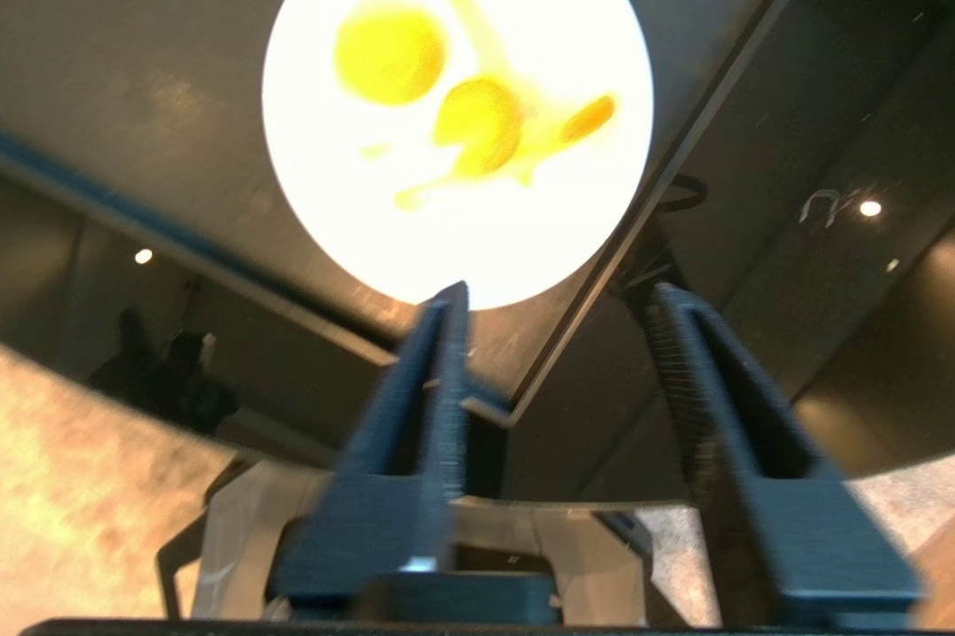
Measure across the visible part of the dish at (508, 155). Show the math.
True span ≈ 12.7 cm
Edge pixels: (269, 155), (647, 155)
Span in pixels = 647 - 269 = 378 px
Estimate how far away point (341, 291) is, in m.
0.254
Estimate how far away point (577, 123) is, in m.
0.199
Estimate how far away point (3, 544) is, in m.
0.993
